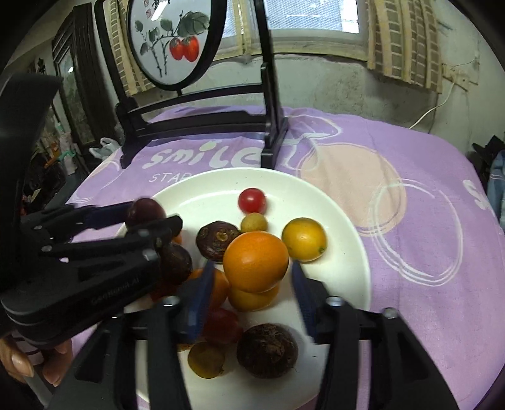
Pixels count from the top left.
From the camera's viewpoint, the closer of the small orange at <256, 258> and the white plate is the small orange.
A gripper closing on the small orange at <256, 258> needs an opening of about 3.9 centimetres.
